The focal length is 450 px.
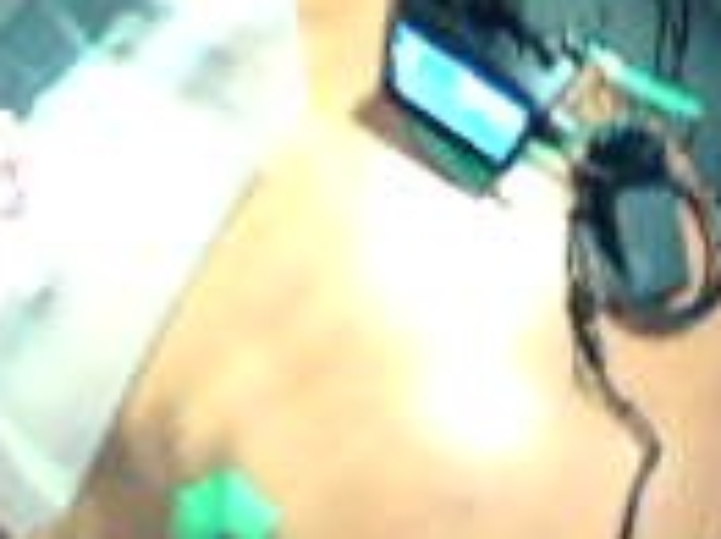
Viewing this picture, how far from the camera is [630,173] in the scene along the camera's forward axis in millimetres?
294

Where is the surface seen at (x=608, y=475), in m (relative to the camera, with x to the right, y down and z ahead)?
(0.178, 0.166, 0.288)

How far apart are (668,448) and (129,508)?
1.392ft

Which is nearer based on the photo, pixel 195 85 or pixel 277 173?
pixel 195 85

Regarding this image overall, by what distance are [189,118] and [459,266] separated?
0.209 m

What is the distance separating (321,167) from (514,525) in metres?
0.305

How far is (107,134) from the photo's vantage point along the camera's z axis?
0.533ft

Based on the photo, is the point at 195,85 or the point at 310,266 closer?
the point at 195,85

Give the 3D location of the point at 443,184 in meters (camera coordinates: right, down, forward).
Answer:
(0.063, -0.065, 0.338)

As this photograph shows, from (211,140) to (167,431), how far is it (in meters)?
0.209

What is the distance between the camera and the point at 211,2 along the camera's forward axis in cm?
15.9

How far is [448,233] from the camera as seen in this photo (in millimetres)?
330

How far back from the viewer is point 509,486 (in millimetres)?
291

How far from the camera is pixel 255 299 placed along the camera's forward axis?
325mm

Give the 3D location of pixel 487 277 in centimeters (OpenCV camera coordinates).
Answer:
(9.2, 0.7, 32.3)

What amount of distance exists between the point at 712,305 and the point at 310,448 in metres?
0.329

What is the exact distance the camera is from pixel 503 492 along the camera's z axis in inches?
11.44

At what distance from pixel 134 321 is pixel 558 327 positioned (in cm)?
29.7

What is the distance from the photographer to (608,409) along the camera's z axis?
0.300 metres

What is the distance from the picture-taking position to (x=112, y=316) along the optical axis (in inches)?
9.68
